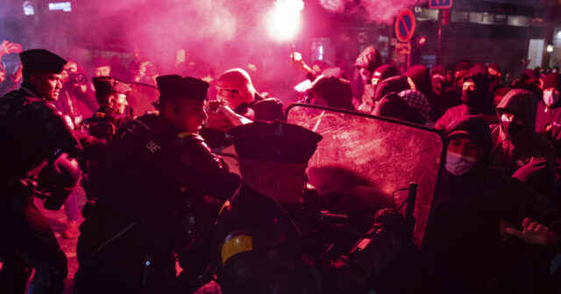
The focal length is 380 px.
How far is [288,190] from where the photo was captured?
1.70 meters

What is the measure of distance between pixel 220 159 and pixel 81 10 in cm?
1202

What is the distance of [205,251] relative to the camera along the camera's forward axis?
269 cm

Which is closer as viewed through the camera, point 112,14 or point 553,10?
point 112,14

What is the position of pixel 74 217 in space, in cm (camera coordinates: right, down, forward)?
(-278, 95, 513)

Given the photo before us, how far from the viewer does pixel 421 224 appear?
1808mm

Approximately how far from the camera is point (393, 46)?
59.5 ft

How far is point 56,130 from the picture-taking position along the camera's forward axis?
3098 mm

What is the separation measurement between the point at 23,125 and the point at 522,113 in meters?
4.16

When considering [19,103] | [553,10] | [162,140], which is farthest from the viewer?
[553,10]

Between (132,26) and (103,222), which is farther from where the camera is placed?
(132,26)

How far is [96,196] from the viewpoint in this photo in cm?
255

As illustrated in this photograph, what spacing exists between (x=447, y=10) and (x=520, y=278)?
43.6 ft

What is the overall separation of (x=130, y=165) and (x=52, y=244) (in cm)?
127

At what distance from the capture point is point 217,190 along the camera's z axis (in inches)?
101

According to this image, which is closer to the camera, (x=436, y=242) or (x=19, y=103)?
(x=436, y=242)

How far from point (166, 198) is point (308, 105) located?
113 centimetres

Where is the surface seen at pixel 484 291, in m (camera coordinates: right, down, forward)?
(1.22, 0.86, 2.26)

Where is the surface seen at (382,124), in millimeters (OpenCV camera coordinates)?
(519, -116, 1924)

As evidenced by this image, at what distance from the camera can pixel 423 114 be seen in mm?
4070

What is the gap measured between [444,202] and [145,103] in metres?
3.34

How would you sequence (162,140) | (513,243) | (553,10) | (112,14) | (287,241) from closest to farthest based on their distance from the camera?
(287,241)
(513,243)
(162,140)
(112,14)
(553,10)

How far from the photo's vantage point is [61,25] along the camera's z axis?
1322 cm
